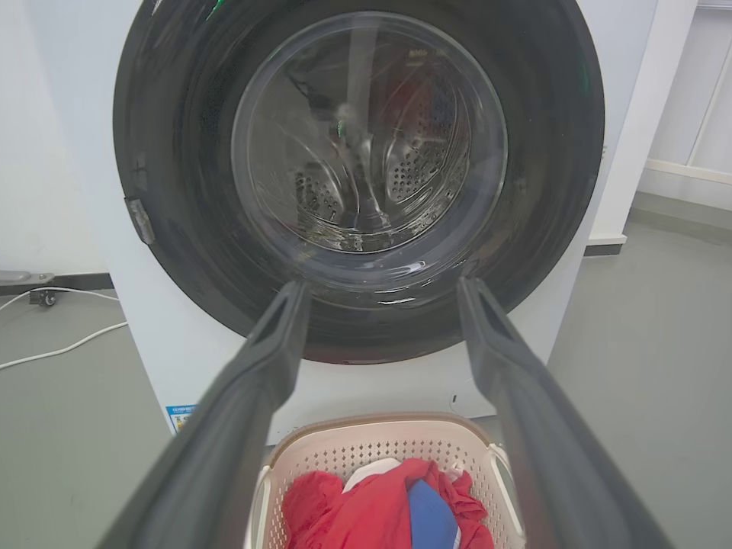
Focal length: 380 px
Prompt: When you look at this photo, can you tell me which of the two, the point at (643, 236) or the point at (76, 206), is positioned farther away from the camera that took it?
Response: point at (643, 236)

Prompt: Work out whether the point at (611, 228) or the point at (394, 75) is the more distant one.
Response: point at (611, 228)

Prompt: Quick check: how far is the point at (181, 139) from the point at (643, 236) (centimeters)?
Response: 165.1

Prompt: Let me know the depth of the point at (181, 139). Answer in centimeters.
Response: 36.6

Prompt: The point at (172, 44) from the point at (76, 206), distance (centimeters)?
Response: 89.2

Prompt: Check whether the point at (172, 44) lies at a greater depth than the point at (130, 351). (Y/N)
Response: N

Prompt: Between the point at (394, 75) and the point at (611, 228), what's the distance (centimeters)?
Response: 118.5

